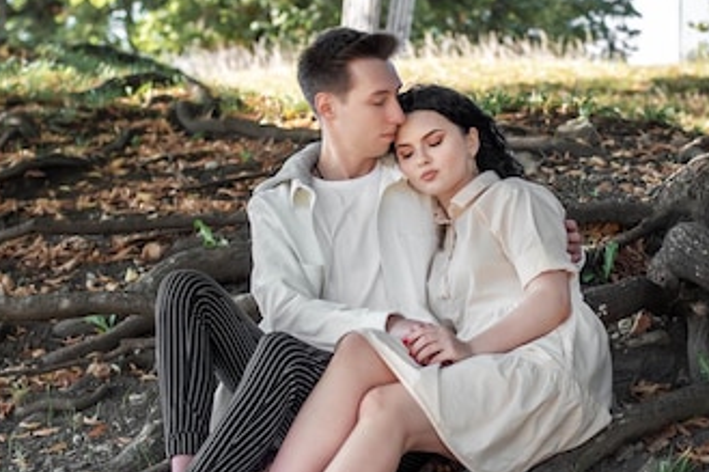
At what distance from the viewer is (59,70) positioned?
13.2 metres

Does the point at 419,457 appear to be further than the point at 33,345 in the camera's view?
No

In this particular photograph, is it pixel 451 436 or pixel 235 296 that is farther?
pixel 235 296

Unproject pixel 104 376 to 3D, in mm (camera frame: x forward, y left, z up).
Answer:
(7594, 1148, -645)

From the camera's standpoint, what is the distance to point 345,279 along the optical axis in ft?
19.9

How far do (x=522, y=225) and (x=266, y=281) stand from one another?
95cm

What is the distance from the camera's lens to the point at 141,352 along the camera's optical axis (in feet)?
25.2

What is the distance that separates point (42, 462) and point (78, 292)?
4.18 ft

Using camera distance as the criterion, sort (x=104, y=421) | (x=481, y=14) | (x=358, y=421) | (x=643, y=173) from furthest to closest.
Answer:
(x=481, y=14) > (x=643, y=173) > (x=104, y=421) > (x=358, y=421)

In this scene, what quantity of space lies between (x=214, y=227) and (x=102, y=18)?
2482 centimetres

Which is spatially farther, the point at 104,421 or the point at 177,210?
the point at 177,210

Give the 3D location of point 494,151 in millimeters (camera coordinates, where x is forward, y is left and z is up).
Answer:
(5946, -509, 306)

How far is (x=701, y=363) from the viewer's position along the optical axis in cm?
631

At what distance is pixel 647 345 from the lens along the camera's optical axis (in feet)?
21.8

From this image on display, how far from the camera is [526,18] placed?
3027 centimetres

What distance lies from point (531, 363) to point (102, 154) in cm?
558

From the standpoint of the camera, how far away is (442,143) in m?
5.80

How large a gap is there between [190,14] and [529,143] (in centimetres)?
1993

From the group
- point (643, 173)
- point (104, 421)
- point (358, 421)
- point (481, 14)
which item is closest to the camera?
point (358, 421)

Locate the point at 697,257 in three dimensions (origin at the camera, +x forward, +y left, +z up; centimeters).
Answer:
(644, -136, -8)

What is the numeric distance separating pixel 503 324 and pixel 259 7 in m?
23.3

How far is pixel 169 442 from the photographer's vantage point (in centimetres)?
573

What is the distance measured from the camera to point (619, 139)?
33.1 feet
